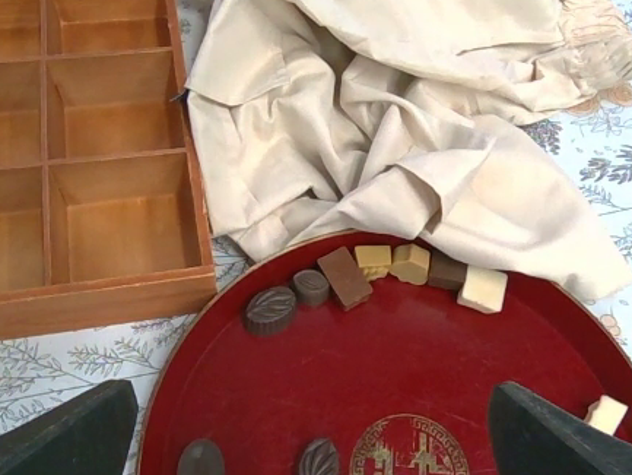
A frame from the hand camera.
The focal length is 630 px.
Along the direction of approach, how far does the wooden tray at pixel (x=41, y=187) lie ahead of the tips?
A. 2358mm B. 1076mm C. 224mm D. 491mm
C
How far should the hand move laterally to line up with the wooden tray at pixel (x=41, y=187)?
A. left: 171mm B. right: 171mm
A
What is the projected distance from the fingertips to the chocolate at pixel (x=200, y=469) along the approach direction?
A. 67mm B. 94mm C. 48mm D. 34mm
A
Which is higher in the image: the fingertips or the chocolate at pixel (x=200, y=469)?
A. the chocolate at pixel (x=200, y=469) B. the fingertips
B
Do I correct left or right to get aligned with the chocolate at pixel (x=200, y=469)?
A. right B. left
B
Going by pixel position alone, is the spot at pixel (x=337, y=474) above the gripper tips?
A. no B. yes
A
